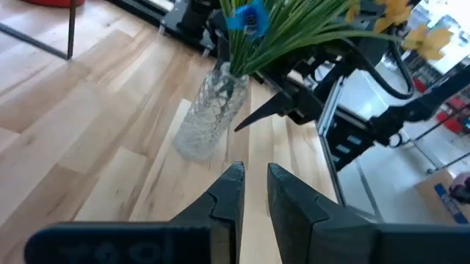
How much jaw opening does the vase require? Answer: Roughly 5.0 centimeters.
